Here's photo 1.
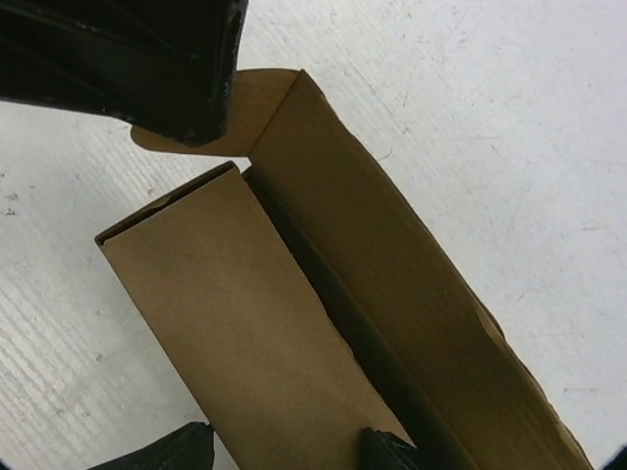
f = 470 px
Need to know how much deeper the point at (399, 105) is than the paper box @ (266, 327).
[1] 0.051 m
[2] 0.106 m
[2]
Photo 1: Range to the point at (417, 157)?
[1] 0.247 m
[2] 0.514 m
[1]
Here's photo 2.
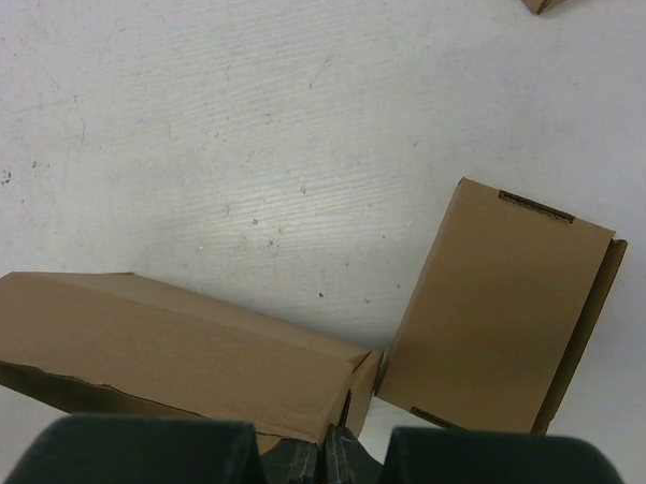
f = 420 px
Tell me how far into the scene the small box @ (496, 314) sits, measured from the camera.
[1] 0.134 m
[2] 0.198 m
[2]
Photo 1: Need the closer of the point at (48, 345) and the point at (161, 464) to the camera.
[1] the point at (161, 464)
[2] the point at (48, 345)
[1]
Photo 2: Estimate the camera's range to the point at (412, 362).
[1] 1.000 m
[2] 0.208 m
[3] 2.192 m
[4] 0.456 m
[2]
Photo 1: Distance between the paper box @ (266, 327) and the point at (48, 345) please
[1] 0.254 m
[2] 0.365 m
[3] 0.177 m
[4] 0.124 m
[4]
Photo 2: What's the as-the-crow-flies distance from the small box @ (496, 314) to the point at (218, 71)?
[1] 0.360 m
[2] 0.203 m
[2]
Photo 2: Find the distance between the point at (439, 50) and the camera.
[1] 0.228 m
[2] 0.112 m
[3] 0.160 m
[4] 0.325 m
[1]
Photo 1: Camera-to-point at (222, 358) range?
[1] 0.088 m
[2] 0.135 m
[2]
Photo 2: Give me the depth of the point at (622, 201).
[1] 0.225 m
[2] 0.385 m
[1]
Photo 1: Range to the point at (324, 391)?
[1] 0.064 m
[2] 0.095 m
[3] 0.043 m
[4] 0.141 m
[4]
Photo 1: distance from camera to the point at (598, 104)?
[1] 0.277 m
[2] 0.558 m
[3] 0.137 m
[1]
